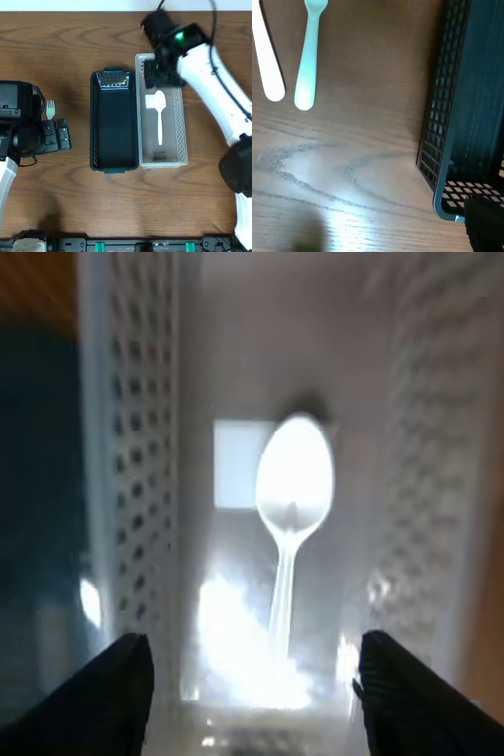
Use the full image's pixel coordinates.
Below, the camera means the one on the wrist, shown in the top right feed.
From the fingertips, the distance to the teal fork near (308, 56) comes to 199 millimetres.
